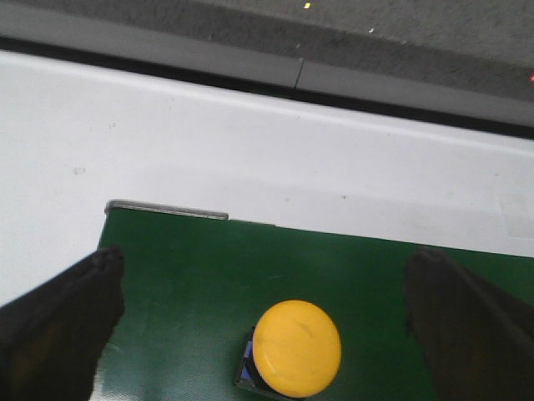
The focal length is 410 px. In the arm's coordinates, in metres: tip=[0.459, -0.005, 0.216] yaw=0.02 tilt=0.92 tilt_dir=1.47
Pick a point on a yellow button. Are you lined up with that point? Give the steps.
Yellow button: pixel (295, 340)
Where the gripper would land if lowered vertically: (218, 367)
Error right in the picture ≈ 0.026 m
Error up in the picture ≈ 0.002 m
Picture right, in the arm's axes = (cos(yaw), sin(yaw)) = (cos(0.02), sin(0.02)) = (1.000, 0.020)
Picture up, in the arm's axes = (-sin(yaw), cos(yaw)) = (-0.020, 1.000)
Move = error right × picture right + error up × picture up = 0.026 × (1.000, 0.020) + 0.002 × (-0.020, 1.000) = (0.026, 0.003) m
Target = tip + move = (0.459, -0.005) + (0.026, 0.003) = (0.485, -0.002) m
Length of the move = √(0.026² + 0.003²) = 0.026 m
Lined up (within 0.02 m)? 0.026 ≥ 0.02, so no
